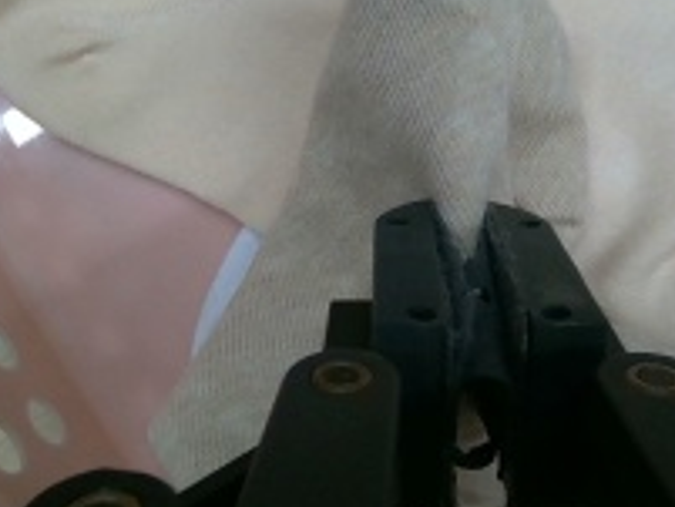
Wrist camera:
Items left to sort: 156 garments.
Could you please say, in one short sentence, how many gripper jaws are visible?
Two gripper jaws are visible.
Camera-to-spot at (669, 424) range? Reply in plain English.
The distance from the camera to the spot at (669, 424) comes out to 6.4 cm.
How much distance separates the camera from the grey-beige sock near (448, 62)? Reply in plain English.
From the viewpoint of this photo, the grey-beige sock near (448, 62) is 9.3 cm away.
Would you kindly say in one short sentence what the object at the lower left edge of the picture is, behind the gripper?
It is a pink plastic container with oval holes in its side.
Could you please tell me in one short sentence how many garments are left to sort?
There are 156 garments left to sort.
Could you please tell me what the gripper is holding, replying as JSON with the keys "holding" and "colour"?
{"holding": "a piece of knitted fabric", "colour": "grey-beige"}
